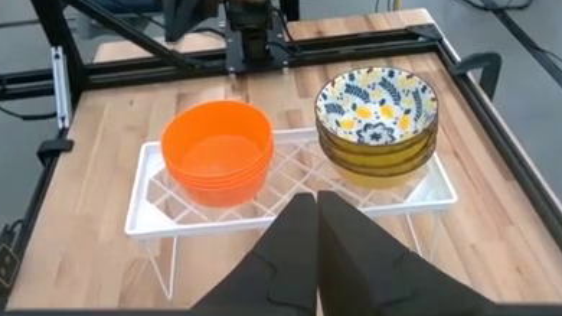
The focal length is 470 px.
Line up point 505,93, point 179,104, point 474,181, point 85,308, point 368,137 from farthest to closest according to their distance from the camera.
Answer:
1. point 505,93
2. point 179,104
3. point 474,181
4. point 85,308
5. point 368,137

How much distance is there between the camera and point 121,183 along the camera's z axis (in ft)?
2.434

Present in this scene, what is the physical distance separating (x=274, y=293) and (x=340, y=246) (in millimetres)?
22

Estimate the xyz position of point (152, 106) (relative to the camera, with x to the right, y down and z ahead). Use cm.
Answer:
(-24.4, -9.9, 87.6)

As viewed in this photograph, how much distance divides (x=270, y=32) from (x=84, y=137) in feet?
1.339

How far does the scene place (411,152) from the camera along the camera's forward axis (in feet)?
1.446

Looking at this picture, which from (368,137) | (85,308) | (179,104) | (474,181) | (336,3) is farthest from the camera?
(336,3)

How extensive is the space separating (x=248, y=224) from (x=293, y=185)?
7.6cm

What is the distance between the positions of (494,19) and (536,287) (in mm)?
2421

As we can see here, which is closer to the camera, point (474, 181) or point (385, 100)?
point (385, 100)

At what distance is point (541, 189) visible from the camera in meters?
0.664

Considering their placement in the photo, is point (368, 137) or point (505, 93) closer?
point (368, 137)

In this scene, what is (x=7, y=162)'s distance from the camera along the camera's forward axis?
201.9 cm

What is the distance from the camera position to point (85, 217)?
2.296ft

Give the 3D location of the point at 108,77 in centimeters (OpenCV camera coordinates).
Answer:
(-34.4, -16.1, 91.9)

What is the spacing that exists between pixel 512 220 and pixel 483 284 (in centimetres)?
11.7

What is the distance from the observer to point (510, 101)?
2095 mm

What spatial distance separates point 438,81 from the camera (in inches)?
34.49

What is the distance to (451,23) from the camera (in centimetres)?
261.0

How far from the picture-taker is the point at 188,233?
0.488 metres

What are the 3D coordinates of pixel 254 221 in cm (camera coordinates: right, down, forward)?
(-2.8, 6.5, 48.5)

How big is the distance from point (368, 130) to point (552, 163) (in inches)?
64.45

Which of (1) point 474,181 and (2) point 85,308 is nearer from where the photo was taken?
(2) point 85,308
